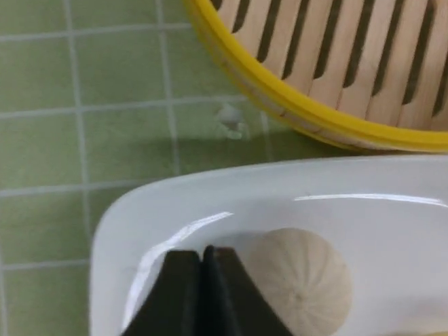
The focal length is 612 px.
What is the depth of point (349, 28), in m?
0.288
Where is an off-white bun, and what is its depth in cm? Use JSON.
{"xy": [306, 282], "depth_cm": 26.6}
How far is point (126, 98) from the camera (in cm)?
31.8
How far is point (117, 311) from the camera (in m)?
0.296
